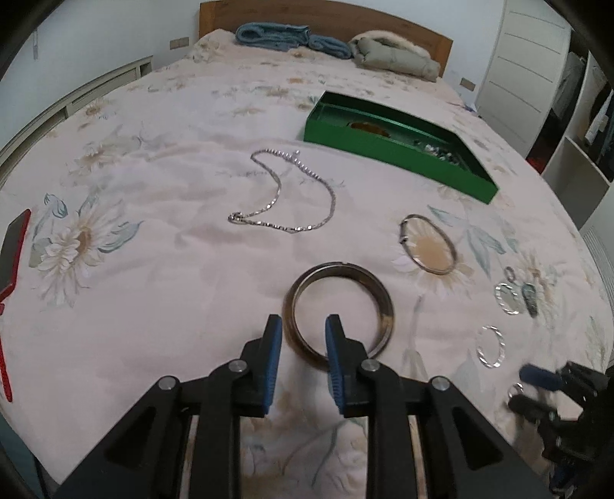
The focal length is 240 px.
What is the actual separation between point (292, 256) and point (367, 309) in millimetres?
67

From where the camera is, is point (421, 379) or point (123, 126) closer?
point (421, 379)

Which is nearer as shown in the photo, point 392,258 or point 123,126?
point 392,258

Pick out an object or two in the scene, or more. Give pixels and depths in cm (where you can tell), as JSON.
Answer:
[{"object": "red phone", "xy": [14, 246]}, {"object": "dark brown bangle", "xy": [382, 303]}, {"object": "green tray", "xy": [388, 144], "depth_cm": 25.8}, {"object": "silver chain necklace", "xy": [284, 192]}, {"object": "thin metal bangle", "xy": [428, 244]}]

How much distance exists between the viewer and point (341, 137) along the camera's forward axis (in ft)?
0.869

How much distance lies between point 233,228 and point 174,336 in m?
0.098

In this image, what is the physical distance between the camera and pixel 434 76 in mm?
917

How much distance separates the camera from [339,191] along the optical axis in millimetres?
229

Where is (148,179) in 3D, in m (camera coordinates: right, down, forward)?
(-0.179, -0.092, 0.218)

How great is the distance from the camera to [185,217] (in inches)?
7.48

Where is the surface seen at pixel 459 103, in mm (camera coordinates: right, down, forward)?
(934, -935, 951)

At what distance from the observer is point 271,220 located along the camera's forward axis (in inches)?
7.74

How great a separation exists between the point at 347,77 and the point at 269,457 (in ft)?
3.263

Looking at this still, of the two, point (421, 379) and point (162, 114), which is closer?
point (421, 379)

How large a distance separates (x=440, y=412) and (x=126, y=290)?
204 millimetres

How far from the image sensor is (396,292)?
168 mm

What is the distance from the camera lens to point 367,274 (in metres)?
0.169

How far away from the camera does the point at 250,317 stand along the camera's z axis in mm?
148
